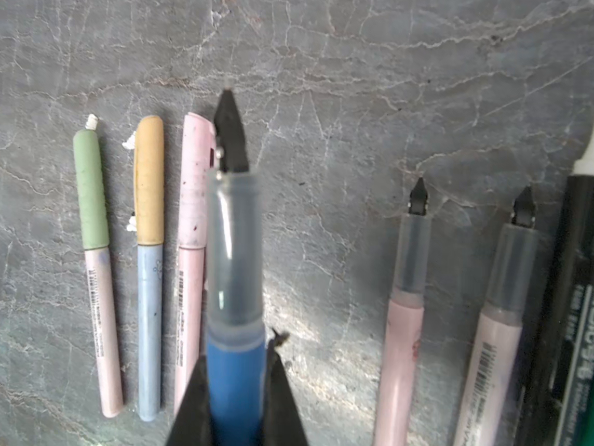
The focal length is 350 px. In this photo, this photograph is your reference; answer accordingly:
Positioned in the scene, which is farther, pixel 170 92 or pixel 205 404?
pixel 170 92

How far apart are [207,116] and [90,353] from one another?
0.139 metres

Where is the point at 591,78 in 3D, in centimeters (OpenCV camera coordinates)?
(9.8, -4.7, 13.4)

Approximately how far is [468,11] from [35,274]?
0.249 m

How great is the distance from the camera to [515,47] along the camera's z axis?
137mm

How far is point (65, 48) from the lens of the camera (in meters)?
0.175

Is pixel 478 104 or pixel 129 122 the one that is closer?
pixel 478 104

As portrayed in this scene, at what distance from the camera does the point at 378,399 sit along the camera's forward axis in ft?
0.518

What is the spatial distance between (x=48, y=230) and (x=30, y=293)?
0.039 metres

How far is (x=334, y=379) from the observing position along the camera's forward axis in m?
0.161

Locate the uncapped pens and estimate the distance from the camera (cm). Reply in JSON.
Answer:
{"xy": [407, 309], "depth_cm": 14.2}

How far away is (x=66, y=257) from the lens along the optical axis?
0.186 meters

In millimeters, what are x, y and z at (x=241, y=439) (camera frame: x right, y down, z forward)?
(-11, 38, 72)

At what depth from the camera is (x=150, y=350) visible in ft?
0.555

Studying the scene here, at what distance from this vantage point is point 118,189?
0.176 metres

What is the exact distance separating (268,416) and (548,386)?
10.1 centimetres

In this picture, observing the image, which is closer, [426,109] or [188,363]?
[426,109]

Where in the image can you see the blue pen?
[233,288]

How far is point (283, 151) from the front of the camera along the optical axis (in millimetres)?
156
